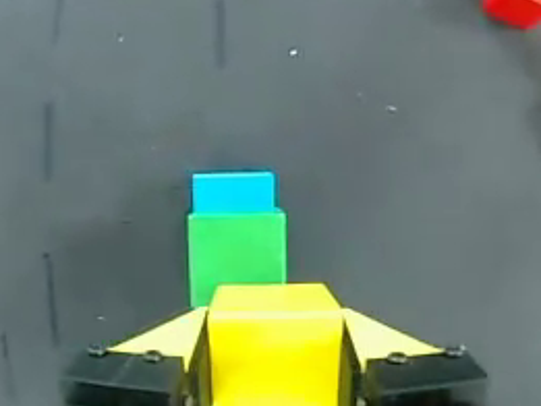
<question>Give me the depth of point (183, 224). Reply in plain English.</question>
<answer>I'd say 19.2 centimeters.</answer>
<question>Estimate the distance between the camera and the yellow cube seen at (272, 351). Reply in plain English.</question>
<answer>Estimated at 9.7 centimeters.</answer>
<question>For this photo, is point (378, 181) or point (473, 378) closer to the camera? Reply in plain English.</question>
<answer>The closer one is point (473, 378).</answer>
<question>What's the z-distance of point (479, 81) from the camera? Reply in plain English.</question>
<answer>It's about 19.6 centimeters away.</answer>
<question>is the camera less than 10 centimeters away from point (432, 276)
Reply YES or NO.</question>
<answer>NO.</answer>
